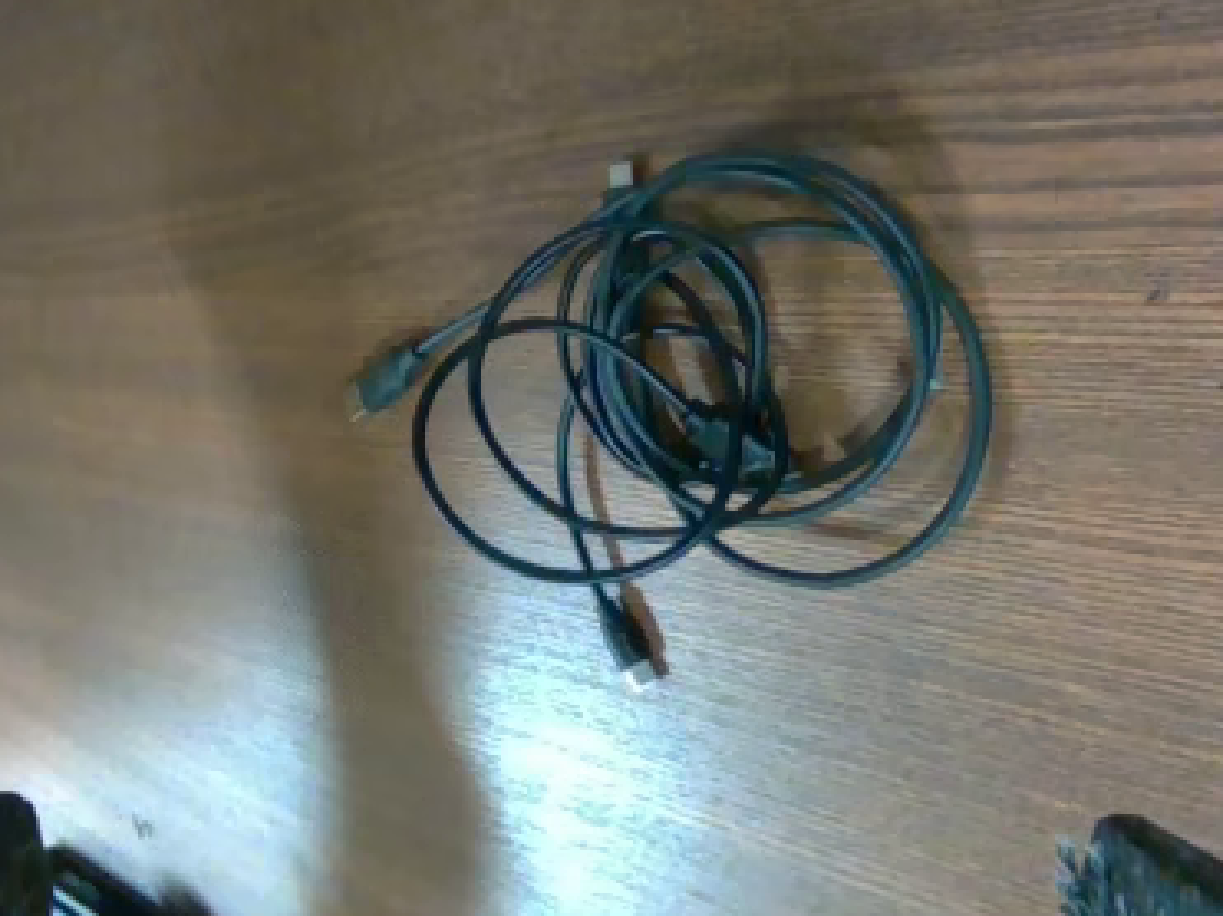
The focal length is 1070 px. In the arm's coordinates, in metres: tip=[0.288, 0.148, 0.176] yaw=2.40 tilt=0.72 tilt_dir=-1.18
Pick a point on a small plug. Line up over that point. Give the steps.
Small plug: pixel (393, 370)
Going straight down, the gripper lands at: (1096, 534)
Gap right in the picture ≈ -0.227 m
Gap up in the picture ≈ 0.028 m
Picture right, in the arm's axes = (cos(yaw), sin(yaw)) = (cos(2.40), sin(2.40)) = (-0.737, 0.675)
Picture up, in the arm's axes = (-sin(yaw), cos(yaw)) = (-0.675, -0.737)
Move = gap right * picture right + gap up * picture up = -0.227 * (-0.737, 0.675) + 0.028 * (-0.675, -0.737) = (0.148, -0.174) m
New position = tip + move = (0.288, 0.148) + (0.148, -0.174) = (0.436, -0.026) m
Length of the move = sqrt(0.148^2 + (-0.174)^2) = 0.228 m
Already lined up (within 0.02 m)? 0.228 >= 0.02, so no
